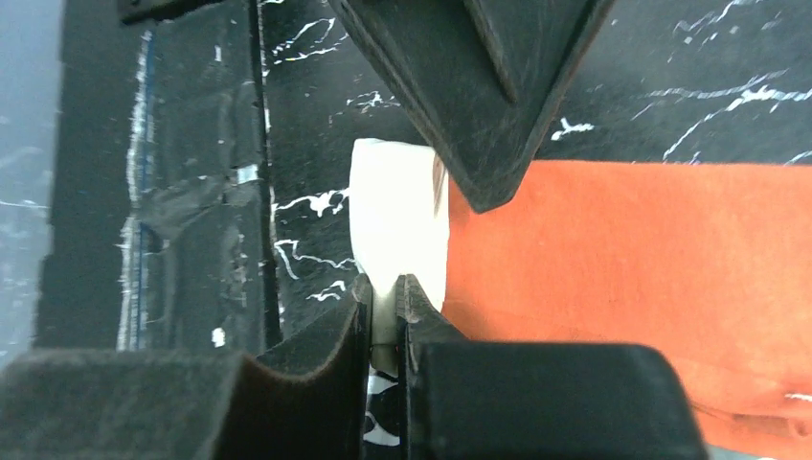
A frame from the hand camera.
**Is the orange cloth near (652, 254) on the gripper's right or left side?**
right

